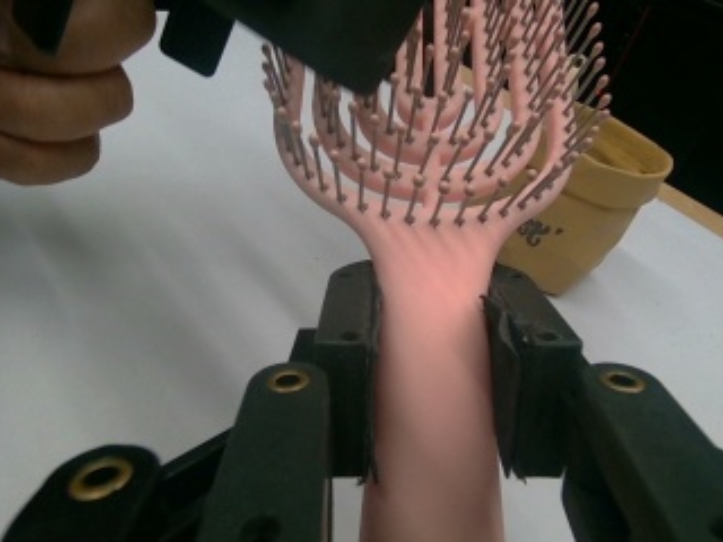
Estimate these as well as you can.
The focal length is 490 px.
Input: Is pixel <227, 398> farther from the camera than pixel <170, 179>? Yes or no?
Output: No
Input: Which is closer: pixel <73, 439>, pixel <132, 348>? Tell me briefly.
Output: Depth-wise, of pixel <73, 439> and pixel <132, 348>, the nearer is pixel <73, 439>.
Input: camera to pixel <491, 448> distance pls
Roughly is fine. Use a full sentence.
Output: The distance between the camera and pixel <491, 448> comes out to 81 mm.
Input: I want to know how far pixel <520, 75> is from the camera. Roughly is fine. Tell me briefly.
Output: Along the camera's viewing axis, pixel <520, 75> is 95 mm out.
Input: What distance separates pixel <678, 398> from the camera? Roughly is fine. Use a full sentence.
Output: From the viewpoint of this photo, pixel <678, 398> is 219 mm away.
